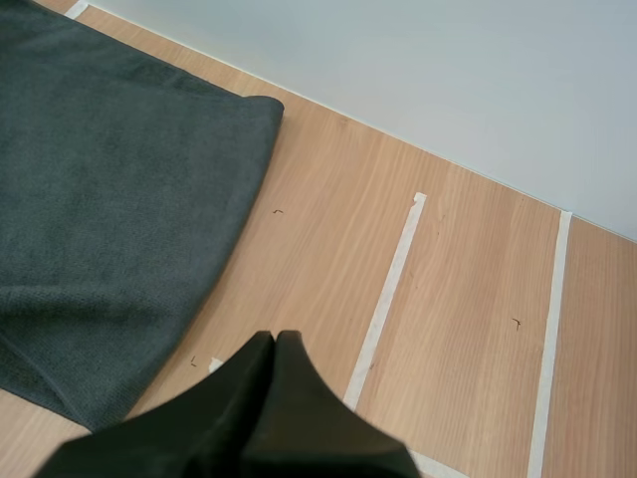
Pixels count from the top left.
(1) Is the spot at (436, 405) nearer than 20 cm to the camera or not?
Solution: no
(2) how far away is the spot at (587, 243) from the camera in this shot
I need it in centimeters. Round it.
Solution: Somewhere near 42 cm.
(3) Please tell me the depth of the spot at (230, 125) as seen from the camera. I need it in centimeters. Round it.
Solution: That's 41 cm.
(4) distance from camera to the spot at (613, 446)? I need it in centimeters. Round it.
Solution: 34 cm.
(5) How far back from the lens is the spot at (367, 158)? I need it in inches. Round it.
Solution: Somewhere near 17 in.
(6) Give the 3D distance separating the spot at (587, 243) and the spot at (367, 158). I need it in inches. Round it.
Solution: Roughly 10 in in a straight line.
